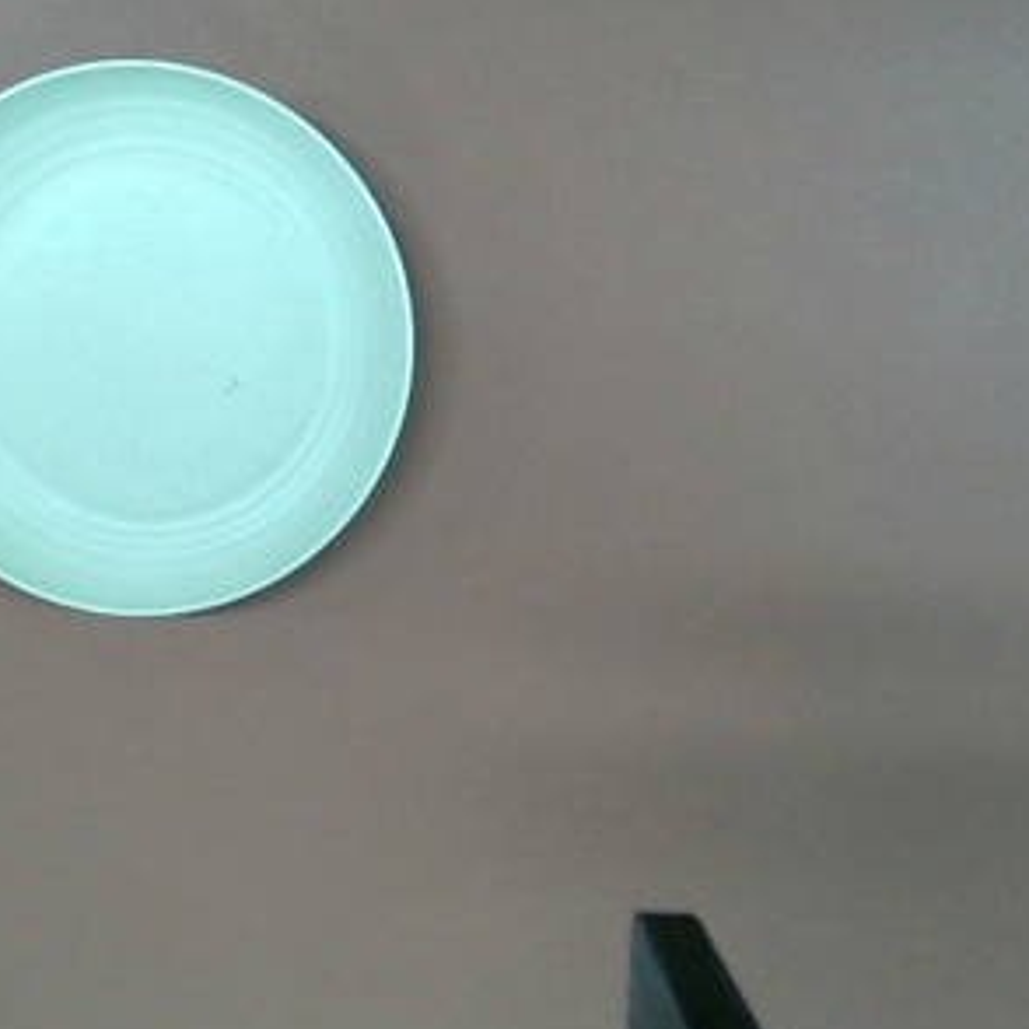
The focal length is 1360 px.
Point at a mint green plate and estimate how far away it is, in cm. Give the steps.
Pixel: (138, 316)
Edge pixels: (136, 61), (136, 614)
Apparent size = 614 − 61 = 553 px
Actual size ≈ 23.2 cm
Distance from the camera = focal length × actual size / apparent size = 1360 × 23.2 / 553 = 57.1 cm
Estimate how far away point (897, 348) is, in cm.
57.2
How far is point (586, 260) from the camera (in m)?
0.571
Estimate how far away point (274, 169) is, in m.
0.563
